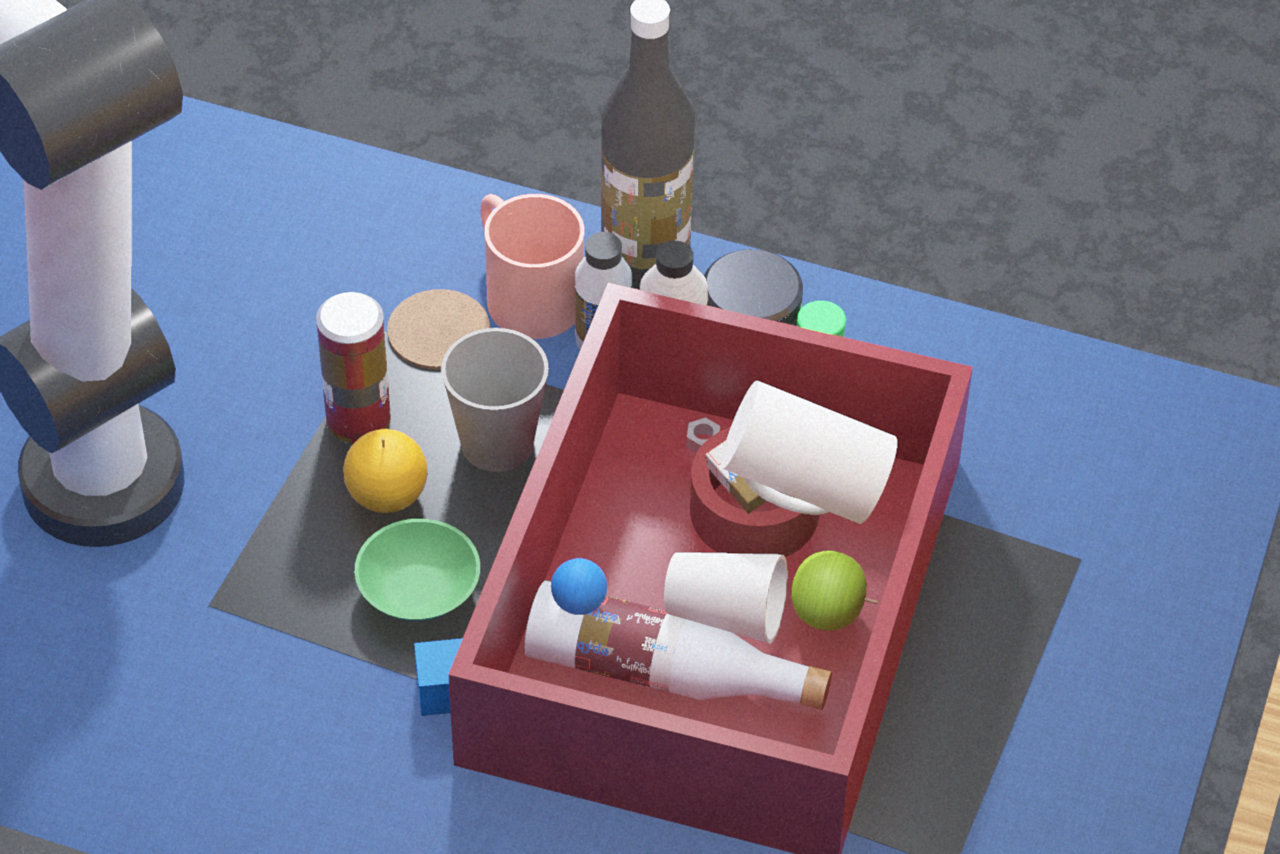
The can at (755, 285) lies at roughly 2.7 meters from the camera.
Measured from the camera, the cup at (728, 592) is 2.4 meters away.
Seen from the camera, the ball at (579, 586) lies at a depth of 2.5 meters.
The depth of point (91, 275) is 2.4 meters.
